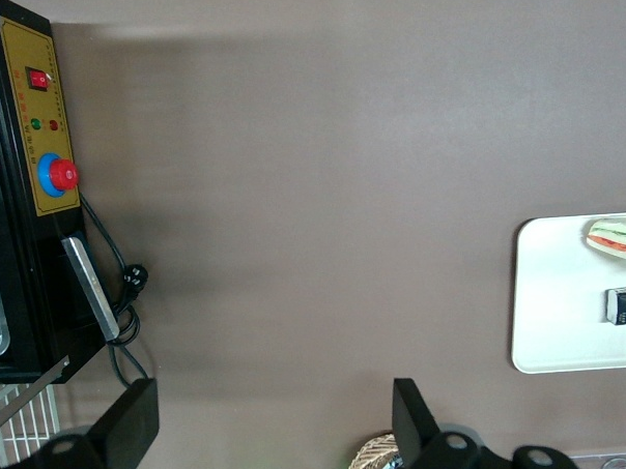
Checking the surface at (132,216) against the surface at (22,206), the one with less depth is the surface at (22,206).
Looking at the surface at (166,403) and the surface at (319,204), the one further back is the surface at (166,403).
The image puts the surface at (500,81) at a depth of 21.6 inches.
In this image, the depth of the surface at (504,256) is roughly 23.7 inches.
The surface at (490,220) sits 23.2 inches from the camera.
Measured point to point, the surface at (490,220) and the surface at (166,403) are 23.9 inches apart.
